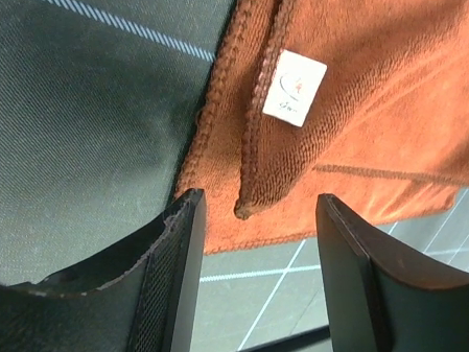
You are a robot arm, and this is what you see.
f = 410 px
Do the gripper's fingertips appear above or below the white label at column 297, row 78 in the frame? below
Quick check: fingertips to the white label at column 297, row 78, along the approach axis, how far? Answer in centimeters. about 4 centimetres
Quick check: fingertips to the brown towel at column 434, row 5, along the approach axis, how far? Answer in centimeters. about 10 centimetres
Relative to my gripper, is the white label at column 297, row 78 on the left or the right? right
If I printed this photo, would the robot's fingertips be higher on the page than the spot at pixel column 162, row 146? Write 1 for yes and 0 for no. 0
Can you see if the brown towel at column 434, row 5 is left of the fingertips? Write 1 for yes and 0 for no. 0
